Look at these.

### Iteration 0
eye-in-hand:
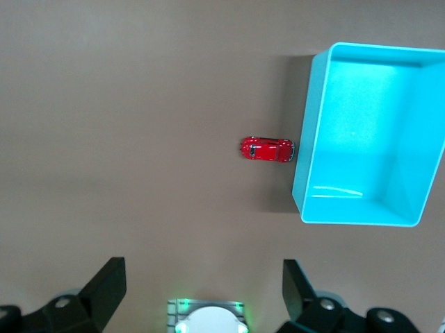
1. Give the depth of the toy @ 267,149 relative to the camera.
52.4 cm
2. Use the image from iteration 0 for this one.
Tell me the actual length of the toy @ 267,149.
10.8 cm

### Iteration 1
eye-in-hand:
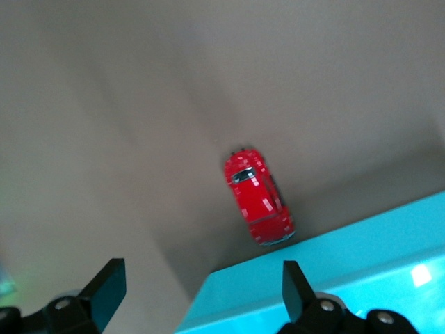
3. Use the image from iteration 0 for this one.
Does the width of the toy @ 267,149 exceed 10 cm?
no
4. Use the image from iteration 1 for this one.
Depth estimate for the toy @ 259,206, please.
24.7 cm
